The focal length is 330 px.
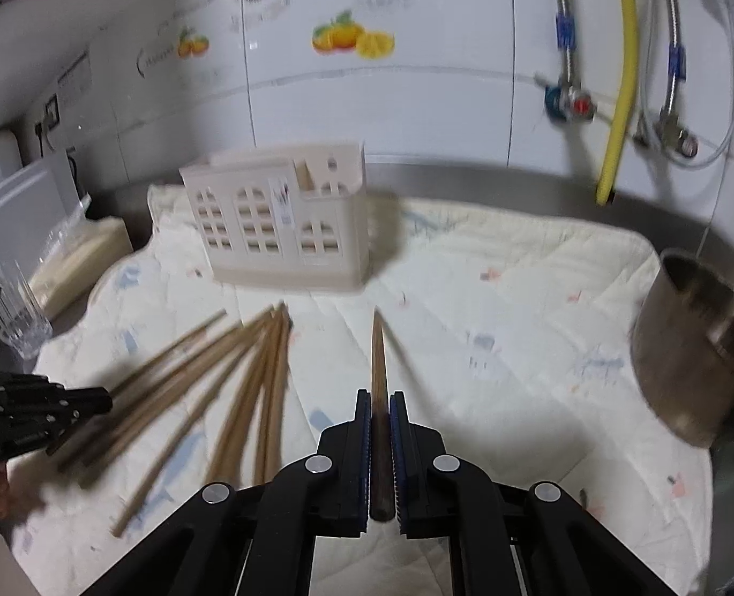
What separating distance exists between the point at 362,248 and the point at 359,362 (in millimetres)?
123

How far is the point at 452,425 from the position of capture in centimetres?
20.5

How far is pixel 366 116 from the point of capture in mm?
353

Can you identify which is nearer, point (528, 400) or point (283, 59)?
point (528, 400)

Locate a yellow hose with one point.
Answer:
(629,81)

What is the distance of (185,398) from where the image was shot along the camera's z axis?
232 millimetres

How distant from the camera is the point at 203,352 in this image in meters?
0.28

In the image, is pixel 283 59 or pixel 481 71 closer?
pixel 481 71

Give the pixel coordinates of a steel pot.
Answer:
(714, 350)

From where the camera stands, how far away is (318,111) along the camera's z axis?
0.36 meters

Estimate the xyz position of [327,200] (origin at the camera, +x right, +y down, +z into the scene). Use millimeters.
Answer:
(-35, -85, 277)

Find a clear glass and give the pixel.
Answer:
(21, 318)

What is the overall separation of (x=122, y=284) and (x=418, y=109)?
0.45 metres

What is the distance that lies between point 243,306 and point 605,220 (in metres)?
0.42

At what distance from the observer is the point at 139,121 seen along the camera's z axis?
0.41 meters

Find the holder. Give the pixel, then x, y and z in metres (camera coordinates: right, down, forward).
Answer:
(281, 221), at (-0.081, -0.072, 0.297)

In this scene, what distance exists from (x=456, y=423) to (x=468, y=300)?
5.68 inches

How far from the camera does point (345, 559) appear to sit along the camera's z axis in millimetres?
136

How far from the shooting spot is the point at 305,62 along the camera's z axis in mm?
324

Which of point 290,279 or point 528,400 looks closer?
point 528,400

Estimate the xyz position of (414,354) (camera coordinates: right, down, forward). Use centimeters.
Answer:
(3.9, 4.5, 26.2)
